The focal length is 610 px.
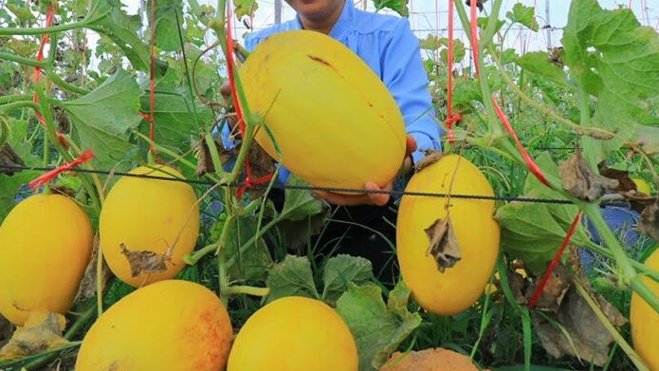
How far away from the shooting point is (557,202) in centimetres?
79

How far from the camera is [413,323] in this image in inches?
33.6

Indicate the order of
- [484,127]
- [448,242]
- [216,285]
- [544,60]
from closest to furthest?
[448,242], [544,60], [216,285], [484,127]

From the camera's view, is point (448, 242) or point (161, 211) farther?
point (161, 211)

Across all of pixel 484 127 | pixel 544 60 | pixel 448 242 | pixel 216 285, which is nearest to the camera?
pixel 448 242

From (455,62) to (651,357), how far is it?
2.77 m

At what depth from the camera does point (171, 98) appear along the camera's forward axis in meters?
1.18

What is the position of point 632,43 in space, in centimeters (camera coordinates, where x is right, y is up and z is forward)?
(42, 20, 80)

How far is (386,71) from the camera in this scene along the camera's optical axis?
1.61 m

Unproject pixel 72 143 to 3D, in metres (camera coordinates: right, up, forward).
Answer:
(-0.45, 0.07, 1.10)

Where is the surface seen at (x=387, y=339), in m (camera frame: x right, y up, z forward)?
(0.09, -0.23, 0.91)

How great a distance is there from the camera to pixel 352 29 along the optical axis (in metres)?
1.69

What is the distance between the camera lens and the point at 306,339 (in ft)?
2.55

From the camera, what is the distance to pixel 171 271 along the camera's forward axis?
976 mm

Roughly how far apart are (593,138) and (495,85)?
151 centimetres

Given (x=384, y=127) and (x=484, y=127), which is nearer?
(x=384, y=127)

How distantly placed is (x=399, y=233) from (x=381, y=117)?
179 mm

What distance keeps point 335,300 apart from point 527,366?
33 centimetres

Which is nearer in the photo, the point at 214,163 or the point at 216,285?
the point at 214,163

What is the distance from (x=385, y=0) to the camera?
7.79ft

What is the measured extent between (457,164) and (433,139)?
1.62 ft

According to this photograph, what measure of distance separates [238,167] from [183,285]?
0.18 m

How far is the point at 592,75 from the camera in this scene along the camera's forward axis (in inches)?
33.8
